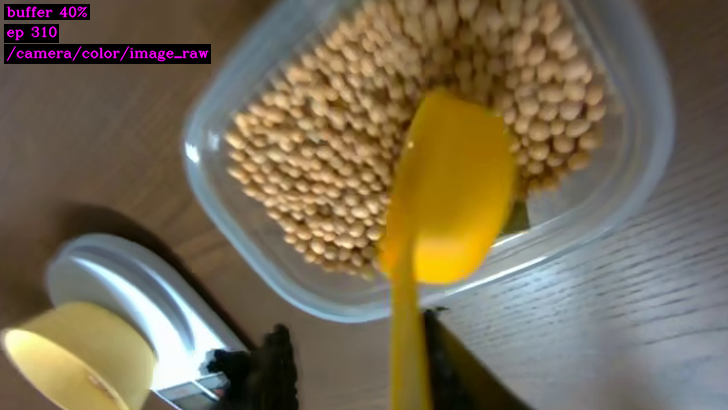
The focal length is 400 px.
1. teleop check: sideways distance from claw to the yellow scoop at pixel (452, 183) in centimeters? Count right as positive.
3.2
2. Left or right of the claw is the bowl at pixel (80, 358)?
left
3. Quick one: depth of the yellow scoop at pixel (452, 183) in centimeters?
11.7
